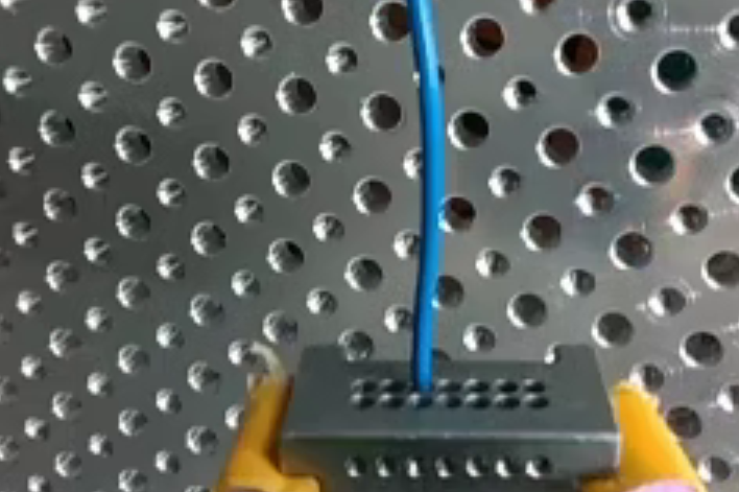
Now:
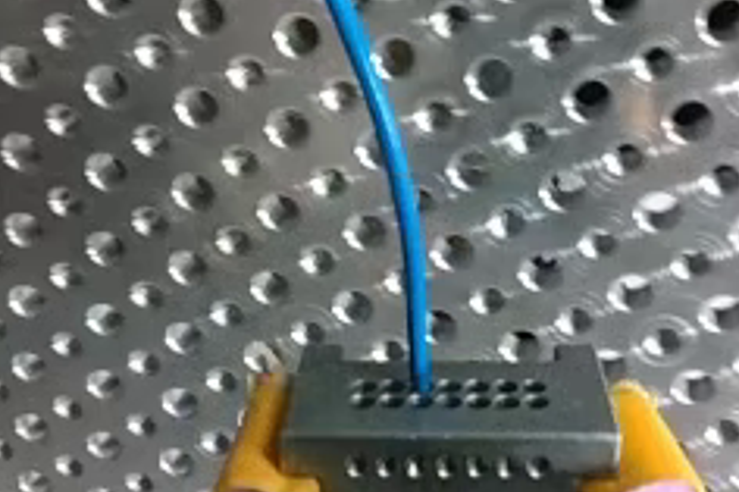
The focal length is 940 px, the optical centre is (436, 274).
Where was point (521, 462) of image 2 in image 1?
moved
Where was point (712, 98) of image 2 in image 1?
out of view
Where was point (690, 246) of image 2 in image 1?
out of view
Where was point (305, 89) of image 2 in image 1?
out of view
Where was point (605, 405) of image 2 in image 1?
on the gripper
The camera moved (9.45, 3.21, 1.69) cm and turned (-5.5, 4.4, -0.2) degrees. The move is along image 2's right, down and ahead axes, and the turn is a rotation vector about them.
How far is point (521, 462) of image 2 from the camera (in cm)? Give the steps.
In image 1: it moved, so can't triangulate
Depth ≈ 11.3 cm
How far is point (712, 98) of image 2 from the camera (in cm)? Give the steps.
In image 1: out of view, so can't triangulate
Depth ≈ 18.4 cm
